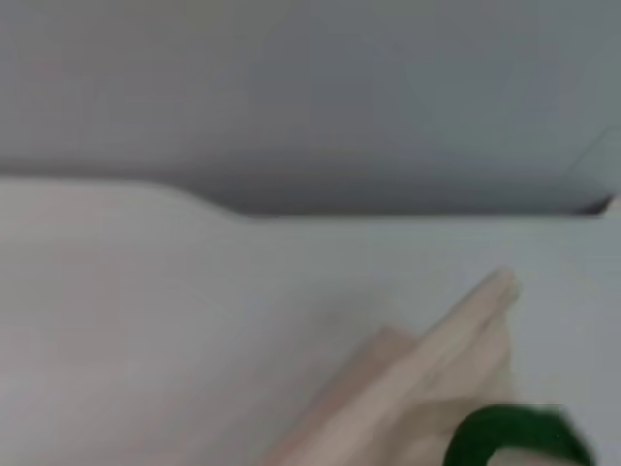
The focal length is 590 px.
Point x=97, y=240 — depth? about 34.5 centimetres
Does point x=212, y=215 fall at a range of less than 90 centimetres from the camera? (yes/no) yes
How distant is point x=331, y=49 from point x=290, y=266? about 13.3 centimetres
